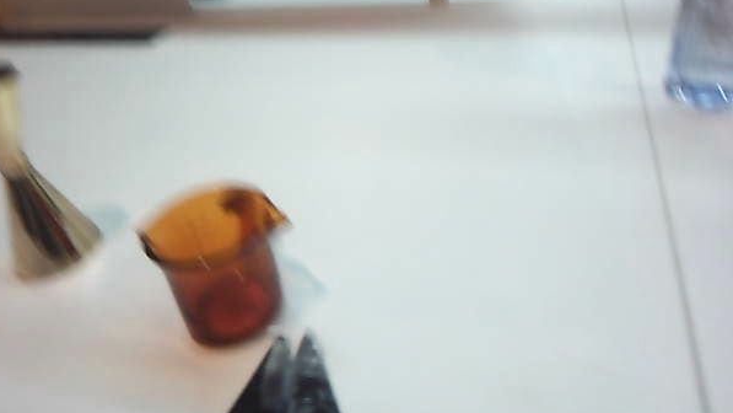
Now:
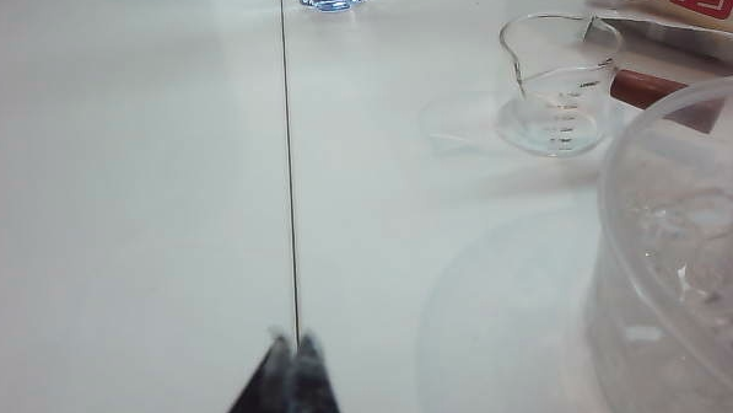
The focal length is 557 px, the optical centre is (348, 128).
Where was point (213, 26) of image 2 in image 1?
[564, 104]
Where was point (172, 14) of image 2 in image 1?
[517, 84]
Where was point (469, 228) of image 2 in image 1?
out of view
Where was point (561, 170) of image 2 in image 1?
out of view
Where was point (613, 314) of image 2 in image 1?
out of view
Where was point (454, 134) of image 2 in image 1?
out of view
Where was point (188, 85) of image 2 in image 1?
[545, 165]
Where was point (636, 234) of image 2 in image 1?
out of view
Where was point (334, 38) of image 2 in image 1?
[718, 145]
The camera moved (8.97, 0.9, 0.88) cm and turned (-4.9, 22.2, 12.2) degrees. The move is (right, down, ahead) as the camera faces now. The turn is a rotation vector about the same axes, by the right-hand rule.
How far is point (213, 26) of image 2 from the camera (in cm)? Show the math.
Match in image 1: (564, 104)
Lens distortion: small
With the camera's turn undone = (564, 104) rotated by (4.9, -22.2, -12.2) degrees = (326, 38)
Shift in x = 326 - 213 = 113 px
Pixels from centre = 326 - 348 = -22 px
Depth = (focal length * move right - pixels from centre * move ahead) / shift = (557 * 8.97 - (-22) * 0.88) / 113 = (4996.29 - (-19.36)) / 113 = 5015.65 / 113 = 44.4 cm
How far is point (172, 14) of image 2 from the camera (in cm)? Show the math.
Match in image 1: (517, 84)
Lens distortion: small
With the camera's turn undone = (517, 84) rotated by (4.9, -22.2, -12.2) degrees = (280, 27)
Shift in x = 280 - 172 = 108 px
Pixels from centre = 280 - 348 = -68 px
Depth = (focal length * move right - pixels from centre * move ahead) / shift = (557 * 8.97 - (-68) * 0.88) / 108 = (4996.29 - (-59.84)) / 108 = 5056.13 / 108 = 46.8 cm
